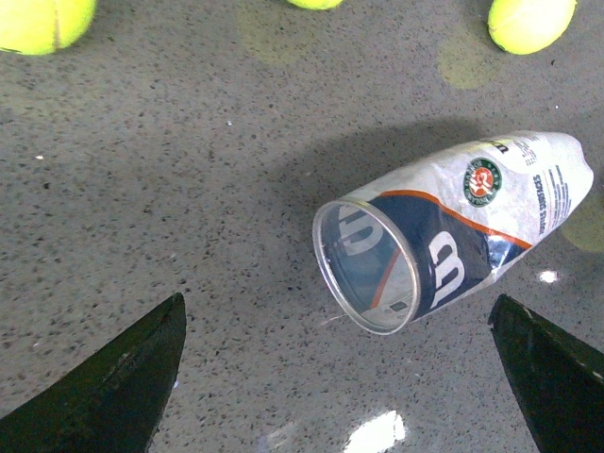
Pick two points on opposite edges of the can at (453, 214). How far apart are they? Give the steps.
Actual size ~ 8.1 cm
Edges: (426, 158), (488, 285)
Apparent size = sqrt((488 - 426)**2 + (285 - 158)**2) = 141 px
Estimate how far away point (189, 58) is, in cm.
22.0
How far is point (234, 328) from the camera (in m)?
0.20
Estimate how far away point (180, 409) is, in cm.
18.0
